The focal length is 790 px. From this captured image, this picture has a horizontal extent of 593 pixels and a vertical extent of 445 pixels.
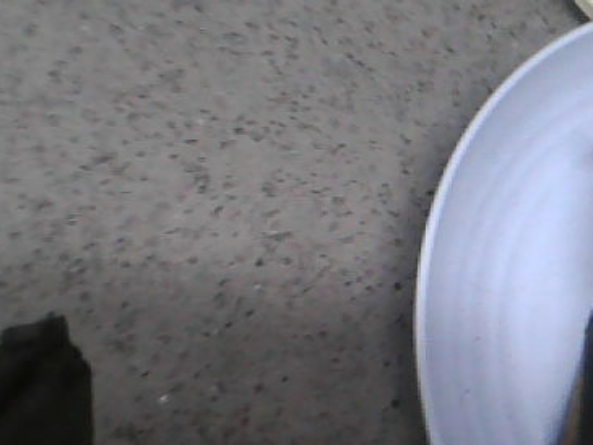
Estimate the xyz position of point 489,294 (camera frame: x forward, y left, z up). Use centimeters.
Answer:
(22.6, -5.6, -2.1)

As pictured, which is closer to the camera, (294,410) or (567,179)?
(294,410)

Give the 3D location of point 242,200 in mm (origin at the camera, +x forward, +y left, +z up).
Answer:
(236, 16, 6)

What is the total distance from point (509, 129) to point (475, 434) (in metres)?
0.088

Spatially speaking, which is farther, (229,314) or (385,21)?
(385,21)

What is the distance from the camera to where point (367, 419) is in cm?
21.7

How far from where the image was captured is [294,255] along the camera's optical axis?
0.232 meters

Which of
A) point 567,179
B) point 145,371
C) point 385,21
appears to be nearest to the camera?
point 145,371

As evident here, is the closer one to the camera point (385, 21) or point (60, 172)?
point (60, 172)

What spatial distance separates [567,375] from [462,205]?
0.057m

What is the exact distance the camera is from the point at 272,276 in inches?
9.01

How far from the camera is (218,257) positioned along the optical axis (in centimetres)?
22.9

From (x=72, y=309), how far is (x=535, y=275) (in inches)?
5.18

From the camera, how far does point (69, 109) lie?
24.2 centimetres

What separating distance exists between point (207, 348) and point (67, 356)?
12.2 centimetres

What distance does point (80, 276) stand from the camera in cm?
22.3

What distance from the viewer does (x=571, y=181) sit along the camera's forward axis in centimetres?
24.3

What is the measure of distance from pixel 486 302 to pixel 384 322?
30 millimetres

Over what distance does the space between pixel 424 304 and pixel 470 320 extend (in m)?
0.028

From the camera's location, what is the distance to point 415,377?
0.223 m

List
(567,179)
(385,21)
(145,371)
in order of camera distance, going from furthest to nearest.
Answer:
1. (385,21)
2. (567,179)
3. (145,371)

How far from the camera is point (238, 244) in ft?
0.759

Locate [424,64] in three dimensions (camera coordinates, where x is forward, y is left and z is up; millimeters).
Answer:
(261, -43, 53)
